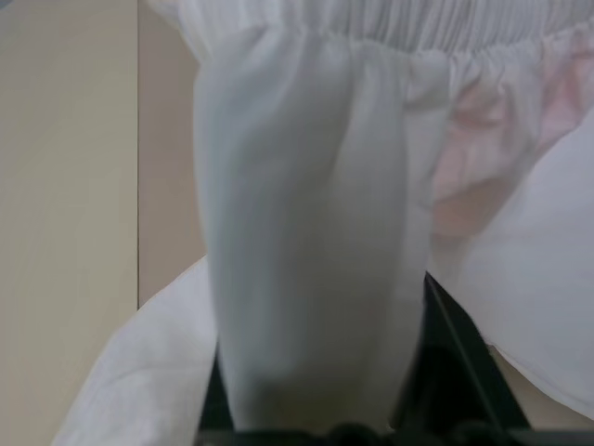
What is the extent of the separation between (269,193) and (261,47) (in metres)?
0.03

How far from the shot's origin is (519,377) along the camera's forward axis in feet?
0.49

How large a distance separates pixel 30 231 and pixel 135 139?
5.30 inches

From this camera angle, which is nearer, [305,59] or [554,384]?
[305,59]

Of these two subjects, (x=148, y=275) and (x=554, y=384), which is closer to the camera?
(x=554, y=384)

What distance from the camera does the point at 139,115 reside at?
0.32 meters

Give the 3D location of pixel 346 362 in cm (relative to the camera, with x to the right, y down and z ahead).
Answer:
(1.2, 3.1, 8.0)

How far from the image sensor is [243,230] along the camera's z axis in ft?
0.26

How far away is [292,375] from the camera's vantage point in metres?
0.08

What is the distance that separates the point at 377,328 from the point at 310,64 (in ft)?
0.20

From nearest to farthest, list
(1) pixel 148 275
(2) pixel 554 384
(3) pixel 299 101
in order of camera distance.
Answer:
(3) pixel 299 101 < (2) pixel 554 384 < (1) pixel 148 275

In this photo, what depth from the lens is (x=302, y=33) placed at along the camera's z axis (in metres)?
0.08

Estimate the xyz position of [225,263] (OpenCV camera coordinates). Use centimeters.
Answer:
(-1.6, 0.9, 8.1)

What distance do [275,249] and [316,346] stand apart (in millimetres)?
23

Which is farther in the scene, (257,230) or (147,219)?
(147,219)

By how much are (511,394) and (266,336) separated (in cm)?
4.8

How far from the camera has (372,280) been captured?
84 millimetres

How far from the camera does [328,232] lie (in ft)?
0.26

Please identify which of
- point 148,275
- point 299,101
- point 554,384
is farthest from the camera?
point 148,275

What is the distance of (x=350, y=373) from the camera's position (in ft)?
0.26

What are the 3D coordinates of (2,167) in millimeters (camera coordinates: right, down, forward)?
(-325, -64, 398)

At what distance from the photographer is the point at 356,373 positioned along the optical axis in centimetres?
8.1
